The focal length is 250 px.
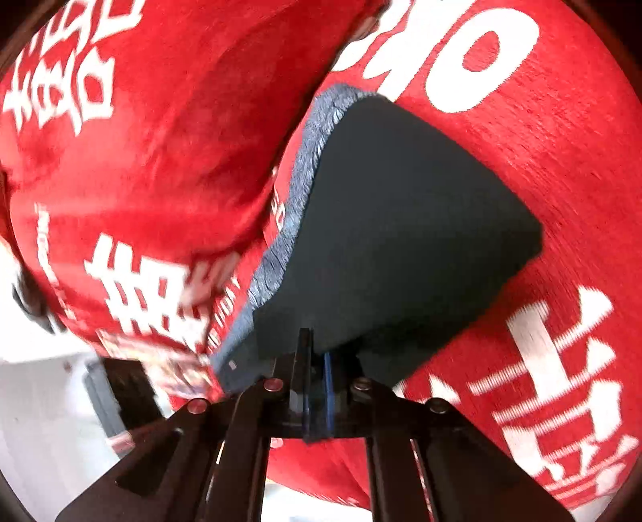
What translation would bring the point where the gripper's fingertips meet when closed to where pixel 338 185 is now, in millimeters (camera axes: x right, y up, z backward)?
(14, 99, -45)

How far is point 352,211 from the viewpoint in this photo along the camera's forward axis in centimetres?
16.5

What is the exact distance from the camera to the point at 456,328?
0.136 m

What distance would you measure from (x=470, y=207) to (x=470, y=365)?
3.74 inches

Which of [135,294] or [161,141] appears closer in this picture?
[161,141]

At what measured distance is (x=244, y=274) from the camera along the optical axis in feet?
1.355

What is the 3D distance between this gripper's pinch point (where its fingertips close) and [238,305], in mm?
333

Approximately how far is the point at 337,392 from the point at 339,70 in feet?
0.912

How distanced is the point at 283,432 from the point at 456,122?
0.189 metres

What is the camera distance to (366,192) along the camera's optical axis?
15.6 cm

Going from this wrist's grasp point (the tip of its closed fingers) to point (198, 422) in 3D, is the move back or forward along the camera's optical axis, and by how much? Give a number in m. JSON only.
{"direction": "back", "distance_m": 0.069}

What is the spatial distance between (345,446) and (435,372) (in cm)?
15.2

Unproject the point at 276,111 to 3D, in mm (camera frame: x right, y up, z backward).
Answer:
(-45, 175, -229)

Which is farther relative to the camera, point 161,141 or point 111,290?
point 111,290

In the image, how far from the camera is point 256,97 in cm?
20.3

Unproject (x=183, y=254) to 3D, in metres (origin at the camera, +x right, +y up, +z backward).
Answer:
(-0.209, 0.027, -0.349)

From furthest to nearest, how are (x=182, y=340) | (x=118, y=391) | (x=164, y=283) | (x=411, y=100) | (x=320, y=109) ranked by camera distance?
1. (x=182, y=340)
2. (x=164, y=283)
3. (x=320, y=109)
4. (x=411, y=100)
5. (x=118, y=391)

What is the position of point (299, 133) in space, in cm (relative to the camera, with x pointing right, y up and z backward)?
(-2.2, 16.0, -25.6)

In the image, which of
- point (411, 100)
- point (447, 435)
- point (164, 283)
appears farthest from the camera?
point (164, 283)

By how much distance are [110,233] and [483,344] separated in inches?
18.60

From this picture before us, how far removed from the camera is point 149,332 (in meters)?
0.524

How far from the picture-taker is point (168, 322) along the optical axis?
1.621ft

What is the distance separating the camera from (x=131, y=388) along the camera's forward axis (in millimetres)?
115

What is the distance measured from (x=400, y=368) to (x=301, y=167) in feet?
0.589

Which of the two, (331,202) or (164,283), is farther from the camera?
(164,283)

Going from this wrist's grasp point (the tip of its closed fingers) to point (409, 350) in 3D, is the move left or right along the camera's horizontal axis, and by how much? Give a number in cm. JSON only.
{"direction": "right", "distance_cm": 6.1}

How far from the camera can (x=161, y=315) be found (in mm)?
472
